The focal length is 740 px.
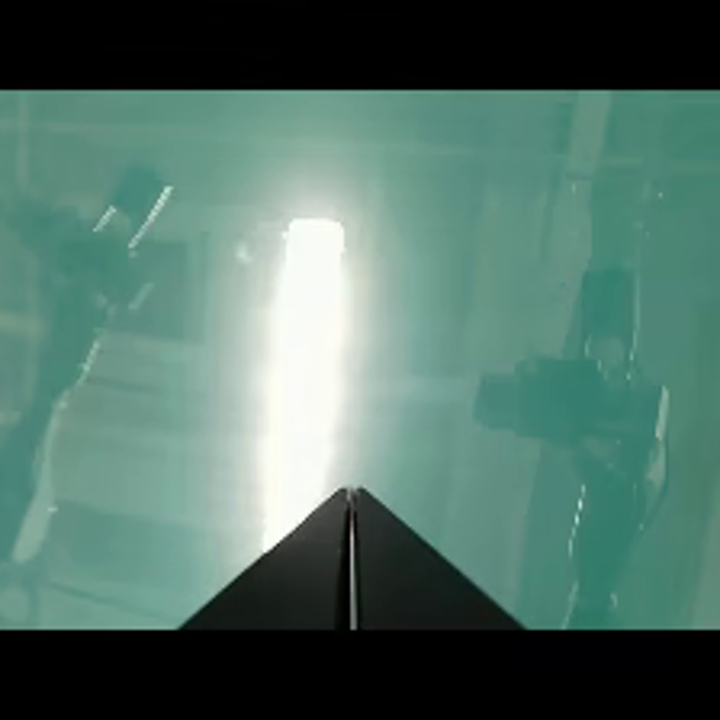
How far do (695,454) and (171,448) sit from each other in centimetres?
24.1

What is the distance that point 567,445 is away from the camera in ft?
1.035

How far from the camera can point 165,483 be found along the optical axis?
0.382 m

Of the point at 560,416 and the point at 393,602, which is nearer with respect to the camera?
the point at 393,602

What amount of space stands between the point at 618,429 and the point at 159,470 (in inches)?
8.72

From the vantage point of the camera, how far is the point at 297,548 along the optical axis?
0.132 meters

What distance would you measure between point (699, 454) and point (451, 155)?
0.160 metres

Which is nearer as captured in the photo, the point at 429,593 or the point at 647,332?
the point at 429,593

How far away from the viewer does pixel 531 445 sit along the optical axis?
0.321 metres

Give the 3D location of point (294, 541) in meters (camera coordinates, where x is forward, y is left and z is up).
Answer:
(0.135, 0.003, -0.026)

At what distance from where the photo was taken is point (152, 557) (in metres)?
0.388

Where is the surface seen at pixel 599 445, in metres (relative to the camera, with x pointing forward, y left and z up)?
(0.311, -0.121, -0.019)

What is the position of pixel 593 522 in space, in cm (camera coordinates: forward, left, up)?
(31.6, -12.0, -5.2)

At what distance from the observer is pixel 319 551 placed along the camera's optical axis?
5.16 inches

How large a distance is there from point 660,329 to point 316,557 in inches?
8.96

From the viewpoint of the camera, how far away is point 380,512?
5.89 inches

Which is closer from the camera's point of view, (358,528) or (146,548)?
(358,528)

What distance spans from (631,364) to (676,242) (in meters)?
0.051

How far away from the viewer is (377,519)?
0.146 metres

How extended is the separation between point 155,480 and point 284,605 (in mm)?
283

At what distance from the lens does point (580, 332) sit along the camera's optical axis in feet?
1.012
